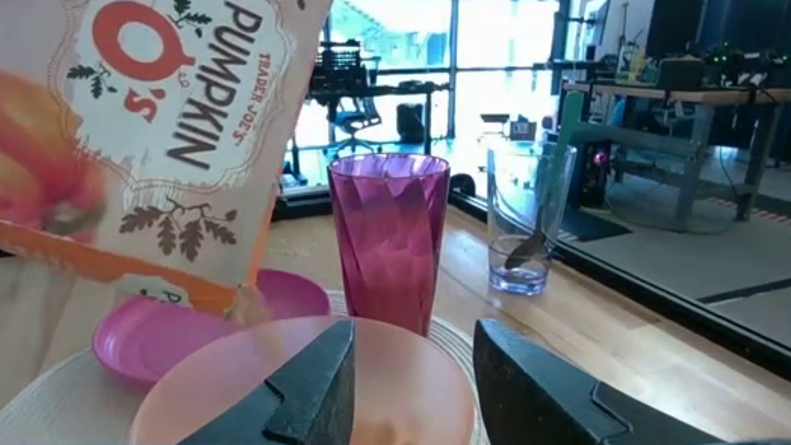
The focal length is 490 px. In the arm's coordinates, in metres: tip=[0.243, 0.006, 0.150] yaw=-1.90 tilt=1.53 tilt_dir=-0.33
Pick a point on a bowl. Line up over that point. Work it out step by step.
Bowl: pixel (403, 432)
Where the gripper would land: below the picture
Gap right in the picture: about 0.006 m
Gap up in the picture: about 0.144 m
Picture right, in the arm's axes = (cos(yaw), sin(yaw)) = (cos(-1.90), sin(-1.90)) = (-0.323, -0.946)
Picture up, in the arm's axes = (-sin(yaw), cos(yaw)) = (0.946, -0.323)
Move = gap right * picture right + gap up * picture up = 0.006 * (-0.323, -0.946) + 0.144 * (0.946, -0.323) = (0.134, -0.052) m
New position = tip + move = (0.243, 0.006) + (0.134, -0.052) = (0.377, -0.046) m
Distance to move = sqrt(0.134^2 + (-0.052)^2) = 0.144 m
Lined up already (within 0.02 m)? 0.144 >= 0.02, so no
